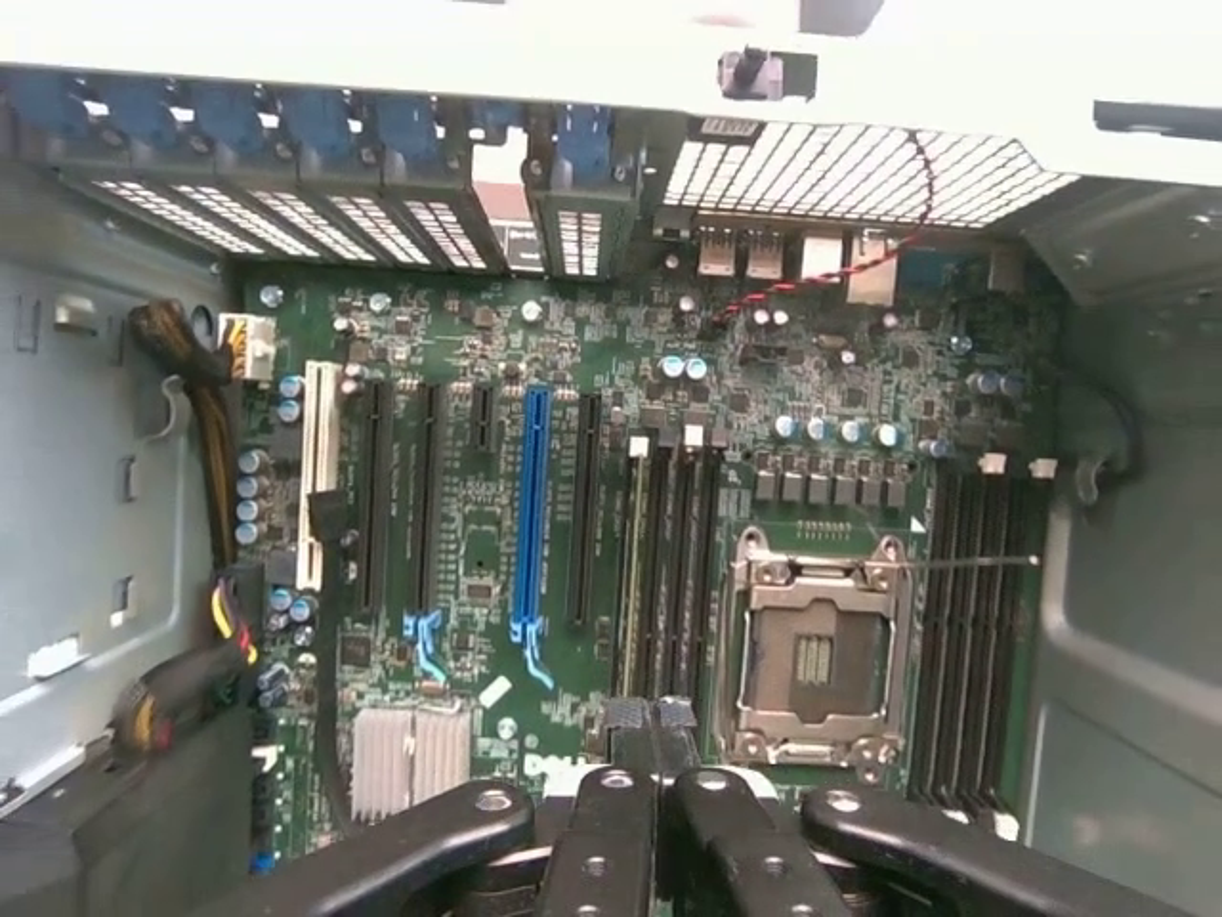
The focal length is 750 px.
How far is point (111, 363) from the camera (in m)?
0.224
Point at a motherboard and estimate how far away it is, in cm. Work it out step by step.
Position in the image: (537, 501)
Edge pixels: (252, 561), (1031, 545)
Span in the image = √((1031 − 252)² + (561 − 545)²) = 779 px
Physical span ≈ 31.4 cm
Distance = focal length × physical span / span in the image = 750 × 31.4 / 779 = 30.2 cm
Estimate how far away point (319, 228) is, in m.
0.236
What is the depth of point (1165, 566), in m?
0.251
